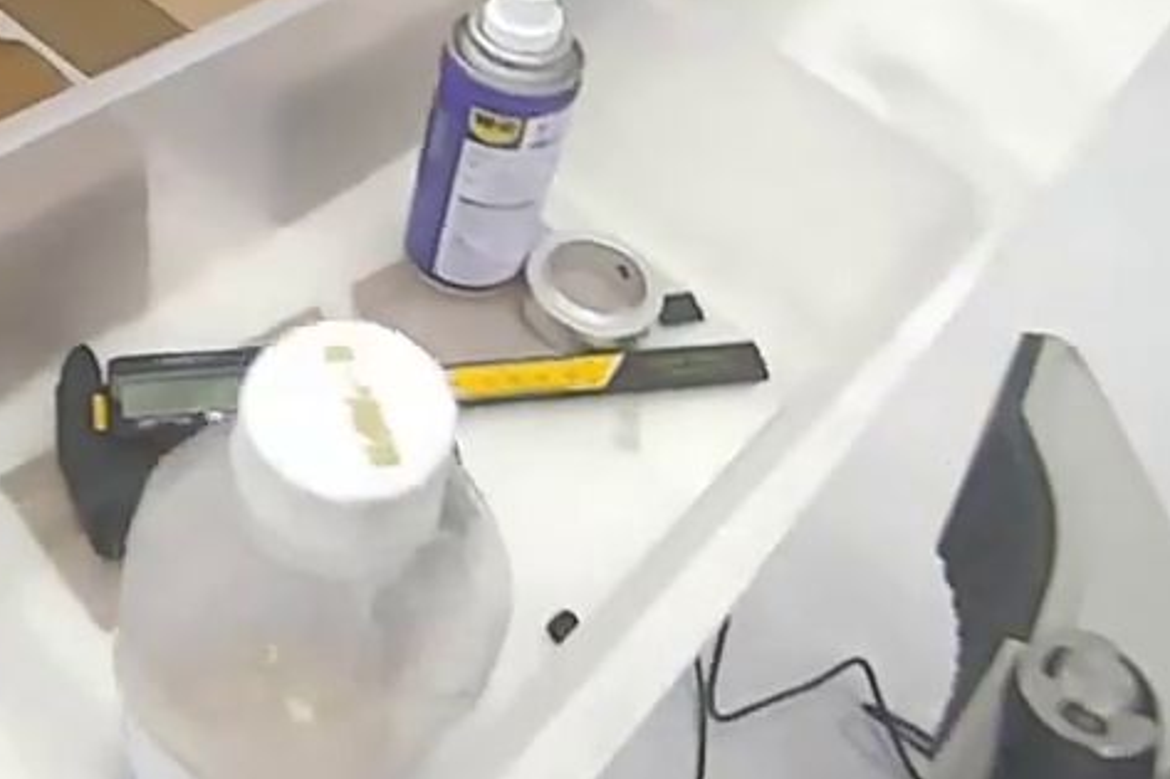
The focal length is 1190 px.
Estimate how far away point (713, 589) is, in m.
0.254
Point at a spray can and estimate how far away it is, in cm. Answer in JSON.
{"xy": [488, 139], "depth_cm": 36.4}
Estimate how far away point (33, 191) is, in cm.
31.4
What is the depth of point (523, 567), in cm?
35.1
